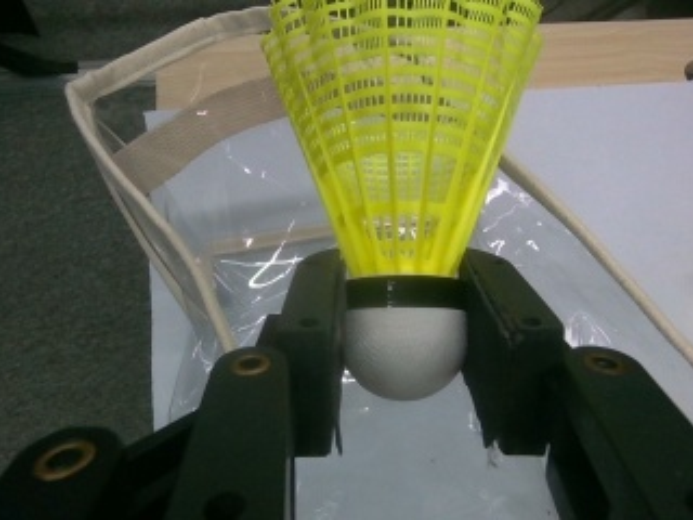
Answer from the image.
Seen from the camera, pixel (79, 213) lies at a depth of 105.5cm.
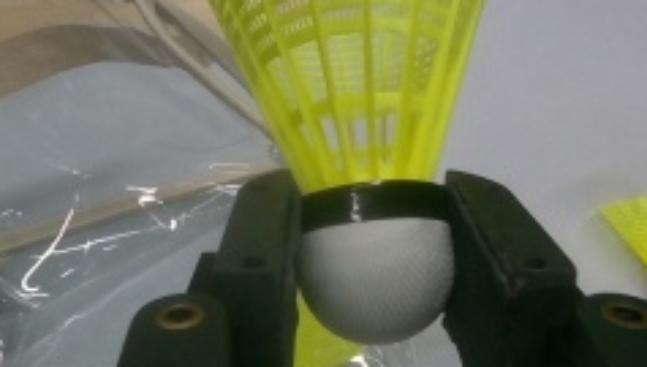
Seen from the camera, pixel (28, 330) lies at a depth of 31.4cm.
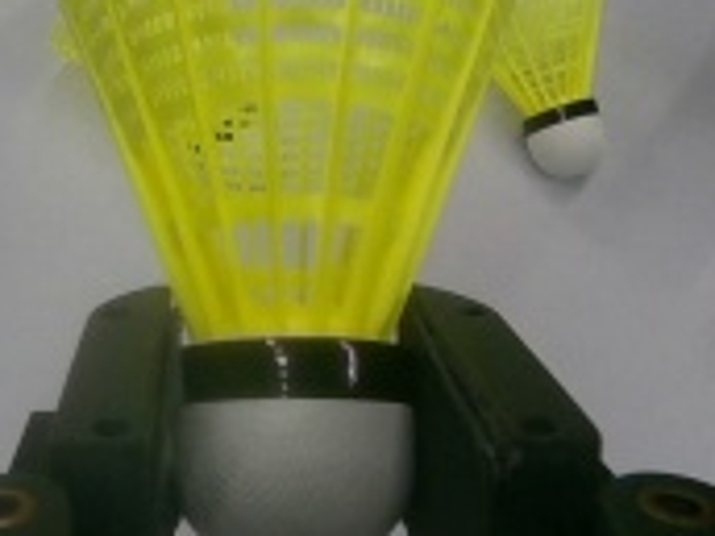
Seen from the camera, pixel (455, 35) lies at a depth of 9.8cm.
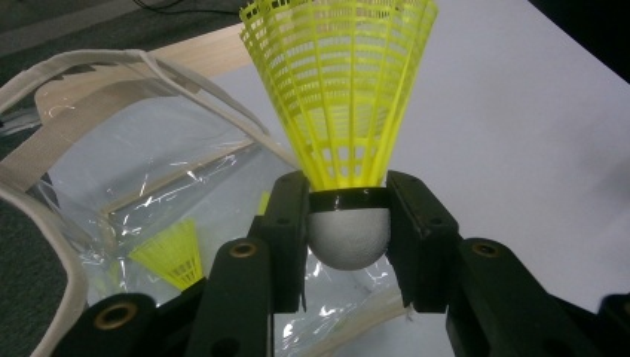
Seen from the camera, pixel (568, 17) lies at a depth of 60.2cm.
